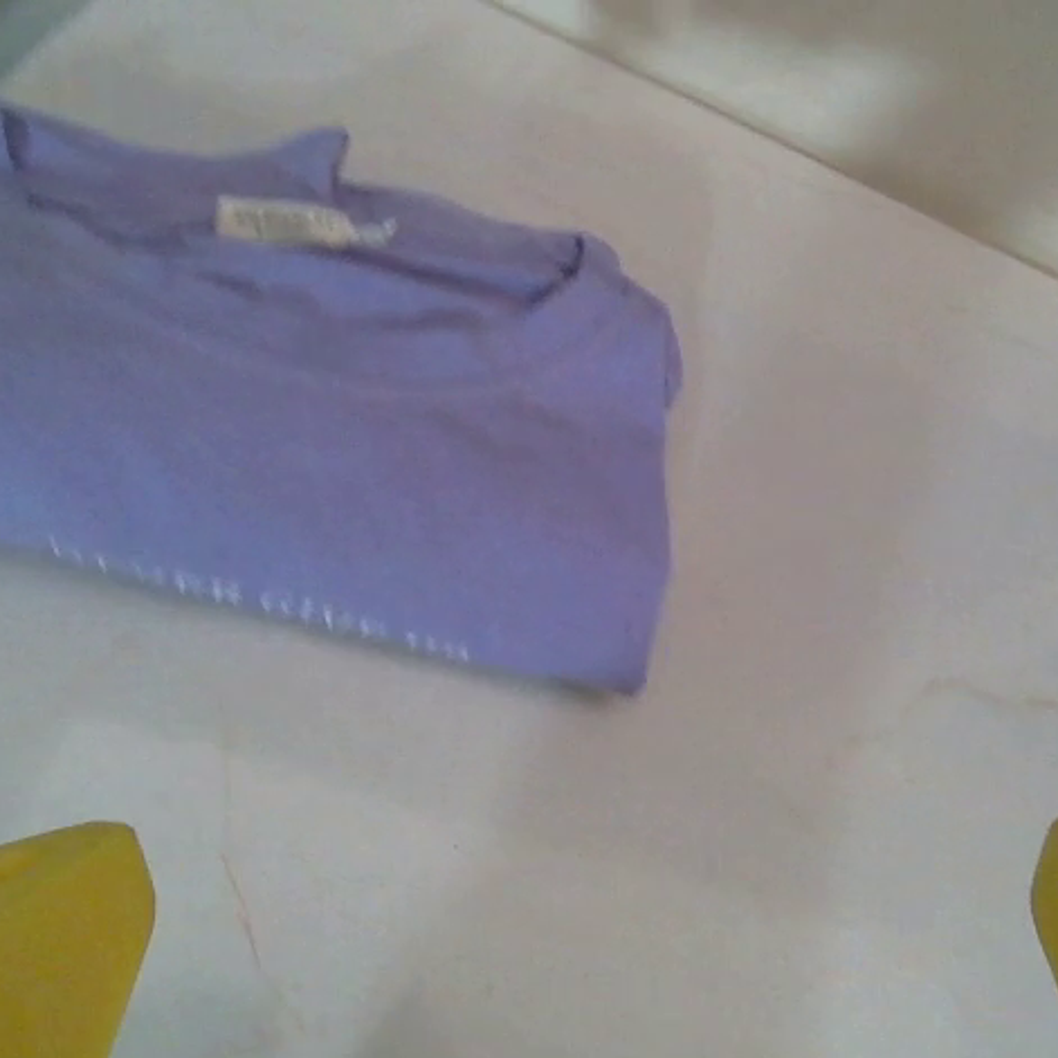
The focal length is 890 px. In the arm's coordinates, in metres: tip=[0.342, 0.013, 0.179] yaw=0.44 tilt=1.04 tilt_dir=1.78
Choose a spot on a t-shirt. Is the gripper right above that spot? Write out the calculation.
T-shirt: pixel (308, 450)
Going straight down, the gripper lands at: (365, 993)
Offset right in the picture ≈ -0.038 m
Offset up in the picture ≈ 0.126 m
Picture right, in the arm's axes = (cos(yaw), sin(yaw)) = (cos(0.44), sin(0.44)) = (0.905, 0.426)
Picture up, in the arm's axes = (-sin(yaw), cos(yaw)) = (-0.426, 0.905)
Move = offset right · picture right + offset up · picture up = -0.038 · (0.905, 0.426) + 0.126 · (-0.426, 0.905) = (-0.088, 0.098) m
Target = tip + move = (0.342, 0.013) + (-0.088, 0.098) = (0.254, 0.111) m
Length of the move = √((-0.088)² + 0.098²) = 0.132 m
Lined up (within 0.02 m)? 0.132 ≥ 0.02, so no
